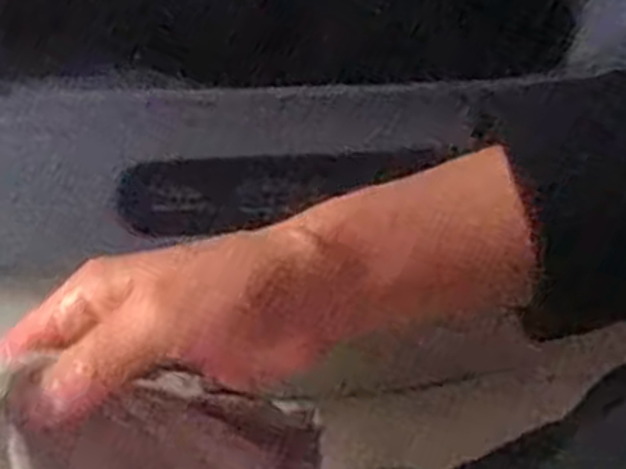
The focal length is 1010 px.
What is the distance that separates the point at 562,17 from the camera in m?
0.903

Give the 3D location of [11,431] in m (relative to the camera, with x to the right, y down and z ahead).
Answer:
(-0.101, 0.066, 0.336)

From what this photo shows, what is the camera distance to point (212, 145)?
51.2cm

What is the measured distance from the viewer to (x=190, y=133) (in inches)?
20.07

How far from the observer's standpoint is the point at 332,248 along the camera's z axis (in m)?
0.388

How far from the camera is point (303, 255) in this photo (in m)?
0.383

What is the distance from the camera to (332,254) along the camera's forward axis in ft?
1.278

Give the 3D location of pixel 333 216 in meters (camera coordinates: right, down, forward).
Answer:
(0.007, -0.007, 0.400)

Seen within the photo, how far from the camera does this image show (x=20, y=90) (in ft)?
1.665

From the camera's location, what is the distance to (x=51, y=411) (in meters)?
0.342

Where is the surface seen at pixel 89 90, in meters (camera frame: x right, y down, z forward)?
(-0.115, -0.074, 0.512)

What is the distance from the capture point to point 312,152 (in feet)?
1.686
